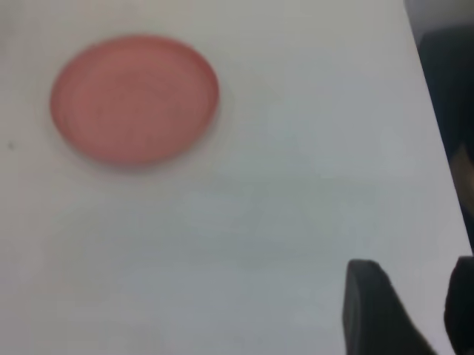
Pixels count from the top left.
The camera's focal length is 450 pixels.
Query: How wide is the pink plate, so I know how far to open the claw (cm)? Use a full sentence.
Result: The pink plate has a width of 21.0 centimetres.
